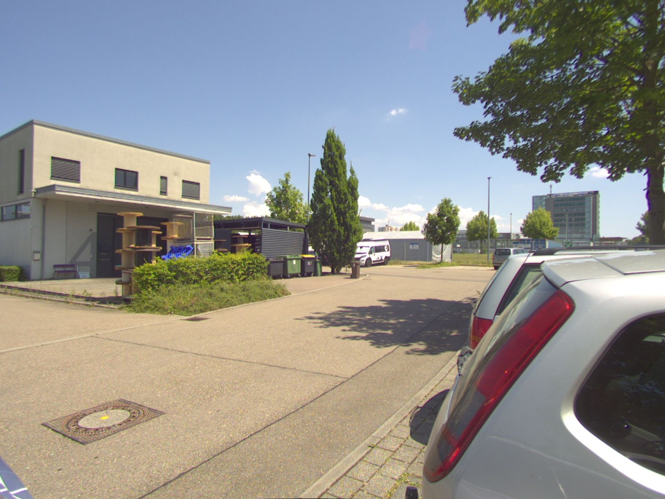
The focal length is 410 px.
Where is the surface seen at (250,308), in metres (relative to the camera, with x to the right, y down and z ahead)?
(-2.32, 1.63, 11.62)

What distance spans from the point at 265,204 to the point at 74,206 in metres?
14.1

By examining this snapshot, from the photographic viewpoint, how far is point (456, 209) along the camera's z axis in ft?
126

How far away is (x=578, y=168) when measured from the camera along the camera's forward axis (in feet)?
36.7

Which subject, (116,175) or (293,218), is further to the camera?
(293,218)

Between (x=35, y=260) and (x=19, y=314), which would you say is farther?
(x=35, y=260)

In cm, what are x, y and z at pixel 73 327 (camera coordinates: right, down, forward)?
(-565, 164, 879)

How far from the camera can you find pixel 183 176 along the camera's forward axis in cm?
3153

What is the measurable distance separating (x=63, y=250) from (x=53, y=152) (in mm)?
5754

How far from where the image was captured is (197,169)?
32.5m

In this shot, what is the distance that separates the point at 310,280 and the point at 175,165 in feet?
49.3

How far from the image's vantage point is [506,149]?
10.4 meters

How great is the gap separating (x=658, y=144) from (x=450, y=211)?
101 feet

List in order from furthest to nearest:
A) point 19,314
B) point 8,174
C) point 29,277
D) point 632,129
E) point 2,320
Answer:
1. point 8,174
2. point 29,277
3. point 19,314
4. point 2,320
5. point 632,129

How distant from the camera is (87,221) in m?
25.8

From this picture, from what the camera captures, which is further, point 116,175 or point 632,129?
point 116,175

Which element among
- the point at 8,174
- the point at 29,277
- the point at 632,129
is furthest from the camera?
the point at 8,174

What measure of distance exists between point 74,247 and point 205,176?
1137 cm

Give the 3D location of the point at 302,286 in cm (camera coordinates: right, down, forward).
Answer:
(-144, 168, 1936)

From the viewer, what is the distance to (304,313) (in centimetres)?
1055

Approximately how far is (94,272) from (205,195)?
10344 millimetres

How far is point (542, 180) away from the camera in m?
11.3

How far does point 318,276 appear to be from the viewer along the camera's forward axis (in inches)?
1025
